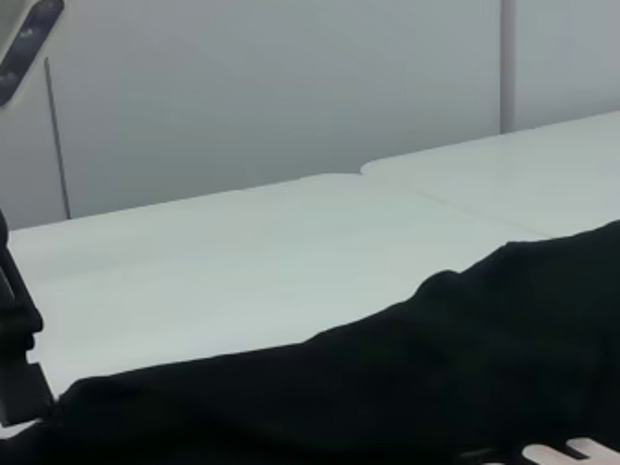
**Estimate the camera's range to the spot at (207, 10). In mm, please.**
938 mm

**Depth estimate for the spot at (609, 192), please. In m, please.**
0.797 m

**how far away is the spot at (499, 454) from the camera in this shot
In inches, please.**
16.8 in

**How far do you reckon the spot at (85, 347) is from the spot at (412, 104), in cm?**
52.6 cm

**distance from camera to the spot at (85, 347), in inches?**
22.4 in

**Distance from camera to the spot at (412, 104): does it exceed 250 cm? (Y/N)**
N

